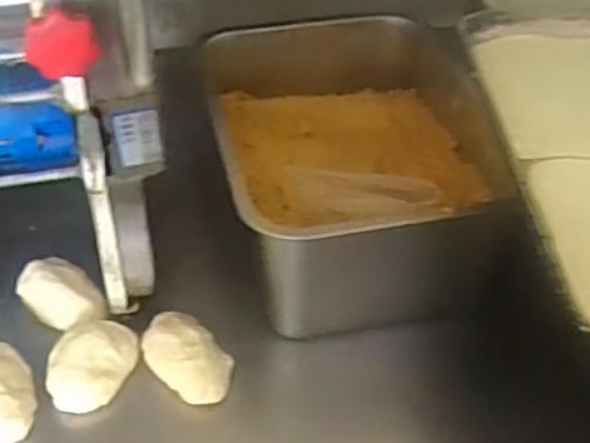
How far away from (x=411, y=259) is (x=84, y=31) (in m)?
0.336

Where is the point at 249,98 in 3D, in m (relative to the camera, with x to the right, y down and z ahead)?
(-0.050, -0.134, 0.851)

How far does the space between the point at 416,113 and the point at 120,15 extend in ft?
1.344

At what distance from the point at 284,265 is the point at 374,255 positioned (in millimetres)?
77

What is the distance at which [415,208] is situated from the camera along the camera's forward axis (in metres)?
0.612

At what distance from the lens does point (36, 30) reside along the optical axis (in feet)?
1.582

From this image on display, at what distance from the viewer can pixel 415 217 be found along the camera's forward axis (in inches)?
24.09

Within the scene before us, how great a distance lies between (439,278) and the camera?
2.283 ft

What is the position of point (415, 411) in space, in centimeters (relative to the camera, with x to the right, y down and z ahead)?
(11.8, 18.5, 76.6)

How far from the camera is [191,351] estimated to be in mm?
651

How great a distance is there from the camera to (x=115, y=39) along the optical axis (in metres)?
0.541

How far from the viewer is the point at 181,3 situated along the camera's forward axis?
1097 mm

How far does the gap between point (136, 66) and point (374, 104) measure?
1.242 ft

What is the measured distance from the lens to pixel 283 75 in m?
0.865

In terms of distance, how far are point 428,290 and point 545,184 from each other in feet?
0.564

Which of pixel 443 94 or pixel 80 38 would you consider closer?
pixel 80 38

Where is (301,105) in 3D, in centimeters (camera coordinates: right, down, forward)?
(0.8, -12.7, 86.1)

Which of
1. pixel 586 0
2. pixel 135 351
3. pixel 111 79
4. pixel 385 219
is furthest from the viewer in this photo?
pixel 586 0

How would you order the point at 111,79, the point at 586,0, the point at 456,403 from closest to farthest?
the point at 111,79
the point at 456,403
the point at 586,0

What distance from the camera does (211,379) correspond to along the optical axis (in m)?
0.651

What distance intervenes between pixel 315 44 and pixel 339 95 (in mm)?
68

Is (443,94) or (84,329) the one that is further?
(443,94)

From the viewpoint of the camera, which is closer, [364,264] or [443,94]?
[364,264]
